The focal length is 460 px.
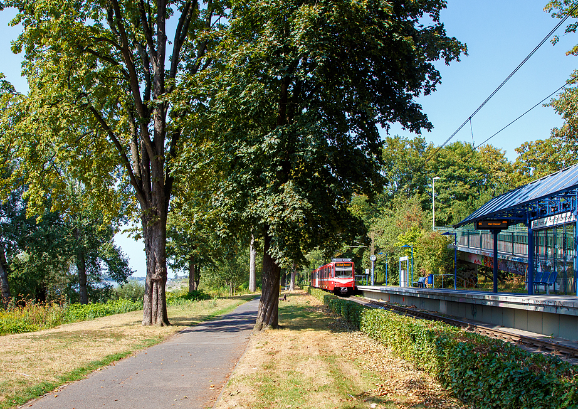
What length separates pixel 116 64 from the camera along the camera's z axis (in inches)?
699

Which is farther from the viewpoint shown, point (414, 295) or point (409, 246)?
point (409, 246)

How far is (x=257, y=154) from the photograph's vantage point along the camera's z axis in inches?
563

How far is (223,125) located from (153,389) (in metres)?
9.78

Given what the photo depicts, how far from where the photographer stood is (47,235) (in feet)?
120

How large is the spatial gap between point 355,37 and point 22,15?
1213 centimetres

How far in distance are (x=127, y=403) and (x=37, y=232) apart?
3369 cm

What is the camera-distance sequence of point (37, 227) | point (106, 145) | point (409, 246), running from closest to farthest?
point (106, 145), point (37, 227), point (409, 246)

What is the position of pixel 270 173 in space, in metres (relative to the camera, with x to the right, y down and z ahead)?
(-0.59, -0.96, 14.33)

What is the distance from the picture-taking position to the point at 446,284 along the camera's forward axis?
43169 mm

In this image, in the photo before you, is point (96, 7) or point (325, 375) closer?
point (325, 375)

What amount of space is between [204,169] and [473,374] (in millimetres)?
13043

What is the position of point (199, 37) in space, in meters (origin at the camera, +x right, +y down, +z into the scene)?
(-3.40, -6.29, 17.33)

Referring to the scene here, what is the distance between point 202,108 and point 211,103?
27.2 inches

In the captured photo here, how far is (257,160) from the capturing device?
47.6 feet

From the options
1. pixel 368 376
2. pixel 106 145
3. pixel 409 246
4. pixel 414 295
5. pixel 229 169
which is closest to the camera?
pixel 368 376

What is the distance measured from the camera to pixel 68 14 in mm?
14771

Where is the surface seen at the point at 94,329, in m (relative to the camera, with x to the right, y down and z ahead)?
(-7.32, 4.72, 16.97)

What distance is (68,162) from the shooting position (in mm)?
20062

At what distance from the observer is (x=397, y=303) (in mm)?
30986

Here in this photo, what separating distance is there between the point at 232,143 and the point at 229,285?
45.7 m

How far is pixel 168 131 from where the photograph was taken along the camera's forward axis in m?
18.5

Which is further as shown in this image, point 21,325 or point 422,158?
point 422,158
